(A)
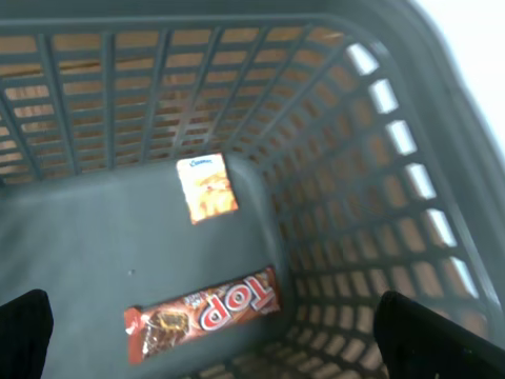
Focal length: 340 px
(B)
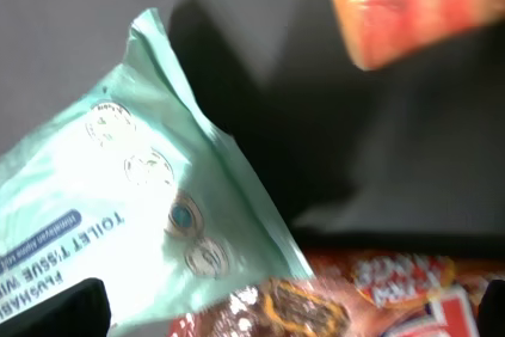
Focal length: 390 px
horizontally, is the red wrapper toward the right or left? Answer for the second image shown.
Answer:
right
